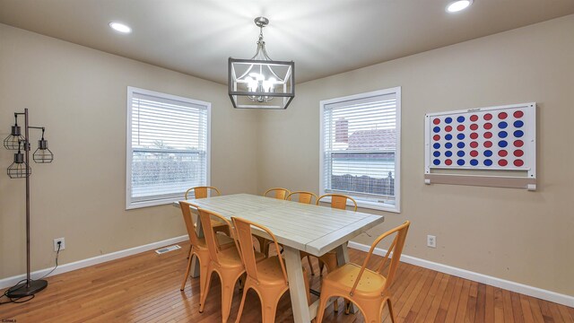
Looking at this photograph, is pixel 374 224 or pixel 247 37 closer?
pixel 374 224

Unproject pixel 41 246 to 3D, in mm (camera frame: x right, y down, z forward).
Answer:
(-2638, 912, 2627)

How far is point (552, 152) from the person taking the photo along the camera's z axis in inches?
89.8

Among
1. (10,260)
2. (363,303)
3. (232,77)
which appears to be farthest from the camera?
(10,260)

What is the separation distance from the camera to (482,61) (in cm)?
261

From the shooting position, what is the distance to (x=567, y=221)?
7.31 feet

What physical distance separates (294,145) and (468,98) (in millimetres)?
2501

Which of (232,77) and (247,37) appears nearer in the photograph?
(232,77)

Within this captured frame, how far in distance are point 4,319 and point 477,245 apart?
4.40 metres

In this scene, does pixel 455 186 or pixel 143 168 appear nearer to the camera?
pixel 455 186

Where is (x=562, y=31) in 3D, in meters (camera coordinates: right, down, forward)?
(2.53, -1.19, 2.24)

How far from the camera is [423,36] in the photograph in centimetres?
261

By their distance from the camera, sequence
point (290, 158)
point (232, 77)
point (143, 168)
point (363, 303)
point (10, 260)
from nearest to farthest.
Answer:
1. point (363, 303)
2. point (232, 77)
3. point (10, 260)
4. point (143, 168)
5. point (290, 158)

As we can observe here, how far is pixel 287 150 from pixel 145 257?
2.65 meters

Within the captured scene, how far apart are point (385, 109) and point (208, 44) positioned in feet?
7.84

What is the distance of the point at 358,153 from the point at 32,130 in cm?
389

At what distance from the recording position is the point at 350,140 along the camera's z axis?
369cm

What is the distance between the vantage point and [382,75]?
3320 mm

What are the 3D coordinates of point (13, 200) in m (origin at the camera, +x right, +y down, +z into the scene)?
(-2.78, 0.40, 2.48)

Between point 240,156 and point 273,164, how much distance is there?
0.63 meters

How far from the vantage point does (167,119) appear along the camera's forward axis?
365 cm

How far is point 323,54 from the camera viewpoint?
308 cm

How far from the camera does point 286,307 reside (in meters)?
2.16
